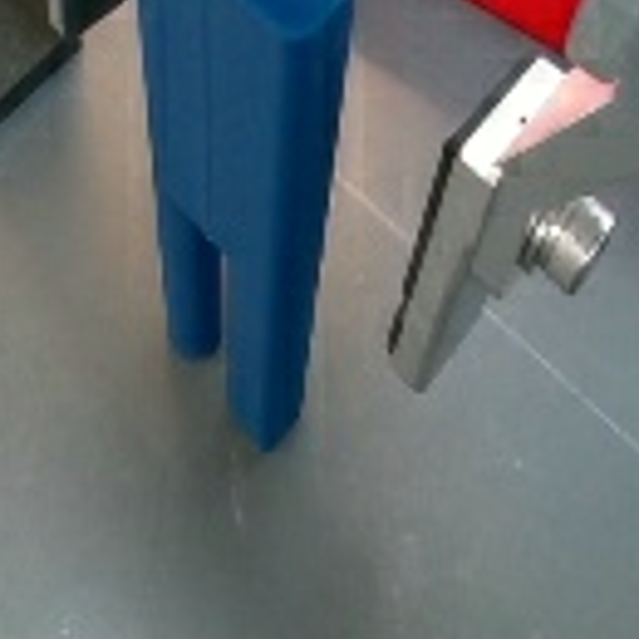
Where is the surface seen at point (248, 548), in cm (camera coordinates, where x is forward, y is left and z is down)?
(17.9, 1.7, 4.0)

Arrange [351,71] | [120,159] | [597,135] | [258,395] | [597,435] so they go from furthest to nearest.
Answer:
[351,71]
[120,159]
[597,435]
[258,395]
[597,135]

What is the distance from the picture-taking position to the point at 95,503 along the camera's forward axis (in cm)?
17.8

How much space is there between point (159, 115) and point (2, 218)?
90mm

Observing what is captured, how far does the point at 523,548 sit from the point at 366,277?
0.064m

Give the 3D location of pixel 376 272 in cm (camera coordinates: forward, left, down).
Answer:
(21.3, -1.5, -0.9)

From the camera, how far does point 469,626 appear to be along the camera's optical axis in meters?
0.178

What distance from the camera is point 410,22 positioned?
0.254 meters

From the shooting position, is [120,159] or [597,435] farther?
[120,159]

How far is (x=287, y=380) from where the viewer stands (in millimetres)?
171

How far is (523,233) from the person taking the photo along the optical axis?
0.357ft

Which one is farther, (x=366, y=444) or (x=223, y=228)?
(x=366, y=444)

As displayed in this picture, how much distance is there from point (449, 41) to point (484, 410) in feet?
0.319

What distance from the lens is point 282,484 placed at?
18.6cm

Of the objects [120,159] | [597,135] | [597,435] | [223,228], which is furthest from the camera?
[120,159]

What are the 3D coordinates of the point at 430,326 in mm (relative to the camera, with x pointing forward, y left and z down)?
(125, -17, 1)

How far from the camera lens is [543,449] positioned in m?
0.197

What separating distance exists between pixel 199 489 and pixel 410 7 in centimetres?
14.2

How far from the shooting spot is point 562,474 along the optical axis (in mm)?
195

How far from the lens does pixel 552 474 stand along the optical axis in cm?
19.5

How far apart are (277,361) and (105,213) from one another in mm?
78

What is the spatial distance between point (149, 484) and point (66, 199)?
7.1 centimetres

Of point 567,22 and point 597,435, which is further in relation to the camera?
point 567,22
